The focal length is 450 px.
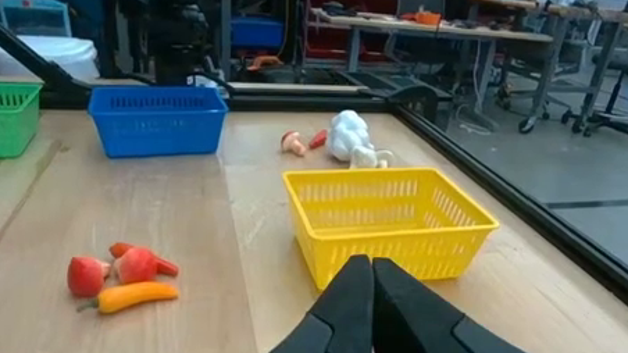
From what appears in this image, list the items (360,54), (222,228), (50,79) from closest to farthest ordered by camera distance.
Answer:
(222,228)
(50,79)
(360,54)

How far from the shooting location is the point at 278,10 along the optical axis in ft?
12.038

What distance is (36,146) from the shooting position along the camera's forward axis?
1.773 ft

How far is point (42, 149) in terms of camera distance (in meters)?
0.533

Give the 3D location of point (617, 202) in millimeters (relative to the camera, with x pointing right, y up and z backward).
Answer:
(1734, -146, -2494)

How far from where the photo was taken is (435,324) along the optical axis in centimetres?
7.0

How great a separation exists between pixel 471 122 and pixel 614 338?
3550 mm

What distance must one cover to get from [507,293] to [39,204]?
0.419 metres

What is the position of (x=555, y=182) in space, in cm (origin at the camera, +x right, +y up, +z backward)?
(146.2, -3.9, -267.5)

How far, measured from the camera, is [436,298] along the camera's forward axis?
81mm

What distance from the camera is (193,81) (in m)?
0.688

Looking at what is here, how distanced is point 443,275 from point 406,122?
1.415 ft

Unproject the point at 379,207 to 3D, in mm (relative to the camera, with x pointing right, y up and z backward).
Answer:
(63, -30, -423)

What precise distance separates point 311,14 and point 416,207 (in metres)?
3.464

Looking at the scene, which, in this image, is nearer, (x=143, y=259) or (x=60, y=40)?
(x=143, y=259)

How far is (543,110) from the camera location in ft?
12.949

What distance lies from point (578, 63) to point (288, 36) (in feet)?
7.948

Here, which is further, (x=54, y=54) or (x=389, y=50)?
(x=389, y=50)

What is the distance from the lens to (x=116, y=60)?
8.595 ft

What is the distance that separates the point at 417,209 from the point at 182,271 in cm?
22.2

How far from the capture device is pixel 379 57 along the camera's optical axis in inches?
150.31

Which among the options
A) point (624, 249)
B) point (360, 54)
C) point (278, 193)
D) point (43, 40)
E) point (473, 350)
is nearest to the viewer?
point (473, 350)
